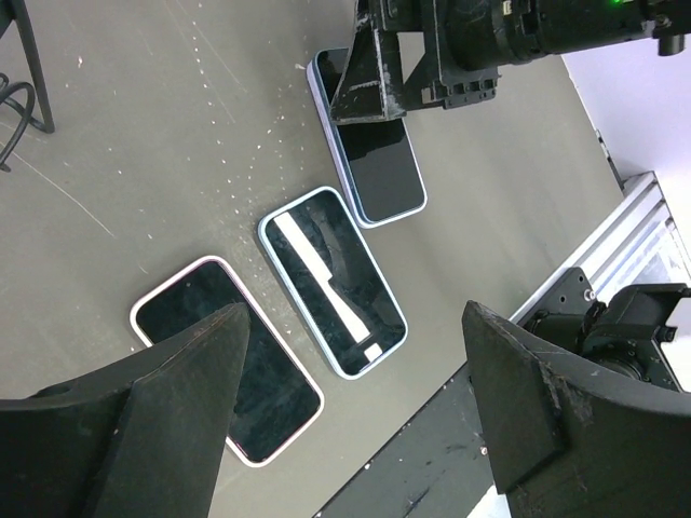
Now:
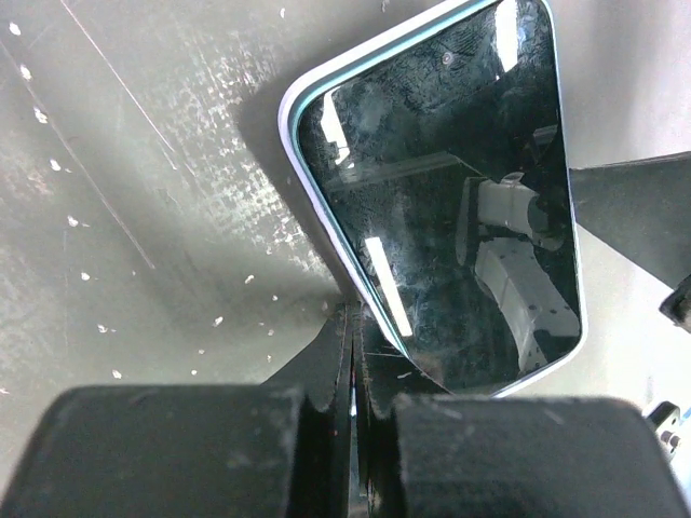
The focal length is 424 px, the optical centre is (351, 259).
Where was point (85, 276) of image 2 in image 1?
[213, 122]
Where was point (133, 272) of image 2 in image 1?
[228, 123]
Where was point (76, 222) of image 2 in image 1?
[211, 104]
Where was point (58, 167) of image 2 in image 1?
[206, 86]
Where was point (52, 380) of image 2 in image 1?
[203, 158]
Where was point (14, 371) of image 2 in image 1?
[192, 152]
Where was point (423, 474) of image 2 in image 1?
on the gripper
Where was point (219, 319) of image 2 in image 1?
[259, 146]
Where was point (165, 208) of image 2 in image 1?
[237, 102]
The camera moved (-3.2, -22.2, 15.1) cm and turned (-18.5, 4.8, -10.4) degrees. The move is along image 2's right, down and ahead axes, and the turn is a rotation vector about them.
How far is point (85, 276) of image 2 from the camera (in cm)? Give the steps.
In image 1: (213, 122)
Lens distortion: small
Without the rotation = (213, 122) rotated by (18.5, -4.8, 10.4) degrees = (188, -96)
Disparity in y = -96 - 276 = -372 px
Pixels from centre = -96 - 259 = -355 px
Depth = (focal length · move down - pixels from centre · move ahead) / disparity = (424 · (-22.2) - (-355) · 15.1) / (-372) = (-9412.8 - (-5360.5)) / (-372) = -4052.3 / (-372) = 10.9 cm
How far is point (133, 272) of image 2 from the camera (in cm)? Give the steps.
In image 1: (228, 123)
Lens distortion: small
Without the rotation = (228, 123) rotated by (18.5, -4.8, 10.4) degrees = (207, -89)
Disparity in y = -89 - 272 = -361 px
Pixels from centre = -89 - 259 = -348 px
Depth = (focal length · move down - pixels from centre · move ahead) / disparity = (424 · (-22.2) - (-348) · 15.1) / (-361) = (-9412.8 - (-5254.8)) / (-361) = -4158 / (-361) = 11.5 cm
